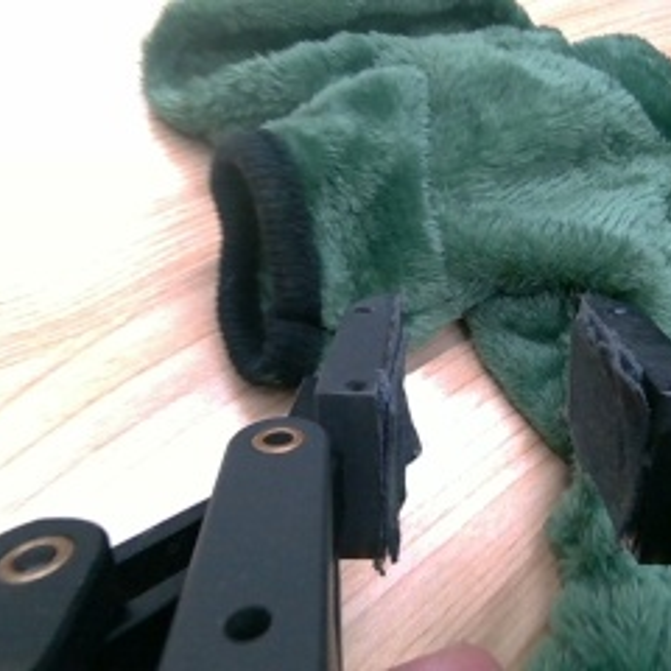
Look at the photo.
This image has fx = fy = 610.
Looking at this photo, what's the depth of the black-cuffed sleeve?
(A) 19.5 cm (B) 8.5 cm (C) 12.8 cm
(C)
how long the black-cuffed sleeve is?
(A) 5.2 cm (B) 2.6 cm
(A)
